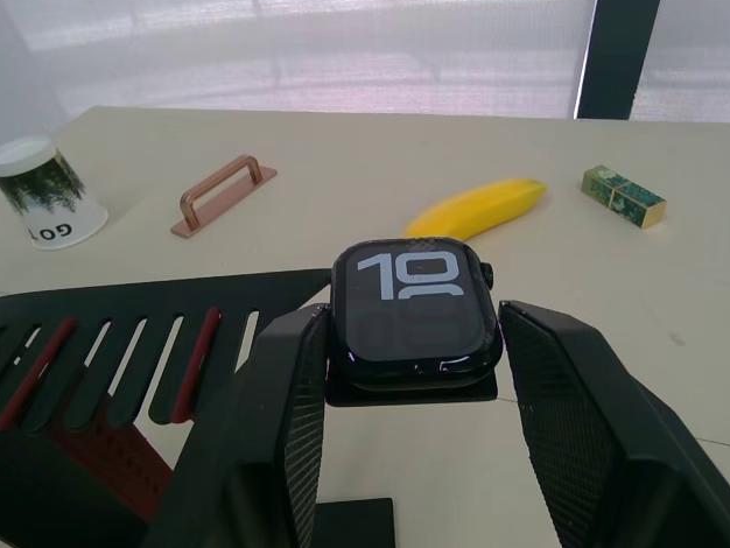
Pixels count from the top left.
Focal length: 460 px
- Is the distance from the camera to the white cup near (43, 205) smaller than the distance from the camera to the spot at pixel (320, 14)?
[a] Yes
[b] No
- a
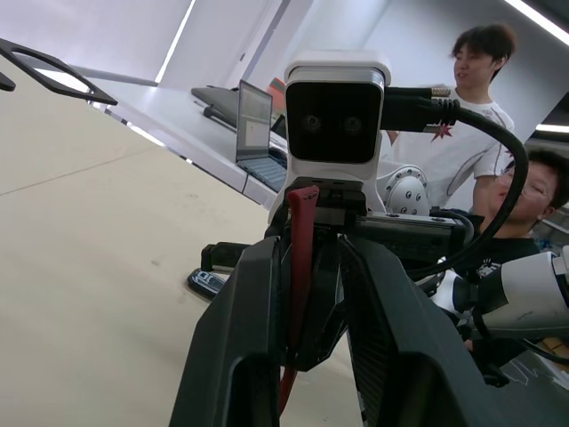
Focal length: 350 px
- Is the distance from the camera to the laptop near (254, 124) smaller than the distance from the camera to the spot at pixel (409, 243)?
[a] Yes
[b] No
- b
